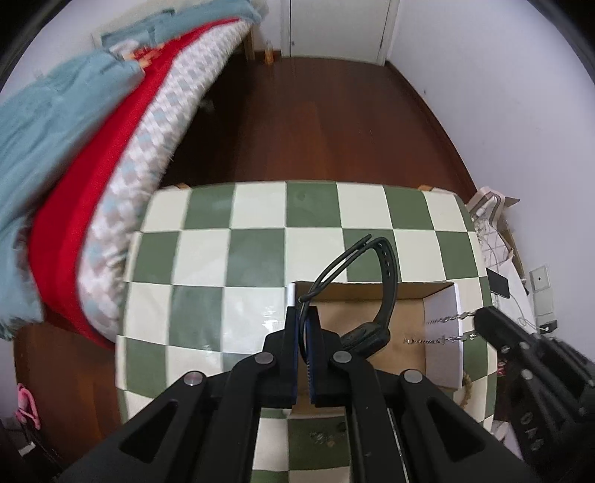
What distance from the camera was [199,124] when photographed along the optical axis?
1043mm

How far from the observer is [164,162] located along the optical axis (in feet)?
1.340

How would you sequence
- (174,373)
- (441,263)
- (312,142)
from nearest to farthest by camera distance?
1. (174,373)
2. (441,263)
3. (312,142)

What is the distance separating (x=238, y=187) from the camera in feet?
1.079

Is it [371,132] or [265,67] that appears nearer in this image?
[371,132]

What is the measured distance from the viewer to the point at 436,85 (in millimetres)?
949

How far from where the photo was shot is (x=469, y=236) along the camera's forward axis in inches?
12.31

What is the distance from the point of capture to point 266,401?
0.212 feet

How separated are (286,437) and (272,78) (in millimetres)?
1814

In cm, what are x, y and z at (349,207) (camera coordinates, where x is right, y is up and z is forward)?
(7.2, 6.6, 32.1)

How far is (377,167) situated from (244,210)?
834mm

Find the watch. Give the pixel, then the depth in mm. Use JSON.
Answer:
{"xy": [389, 282], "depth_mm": 123}

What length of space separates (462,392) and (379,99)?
1.600 m

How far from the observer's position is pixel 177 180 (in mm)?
885

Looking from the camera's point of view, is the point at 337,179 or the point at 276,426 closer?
the point at 276,426

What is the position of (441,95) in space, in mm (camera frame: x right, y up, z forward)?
(859, 953, 929)

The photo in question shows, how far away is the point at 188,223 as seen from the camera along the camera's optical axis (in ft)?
0.997

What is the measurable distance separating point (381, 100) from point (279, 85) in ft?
2.261

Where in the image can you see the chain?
[443, 339]
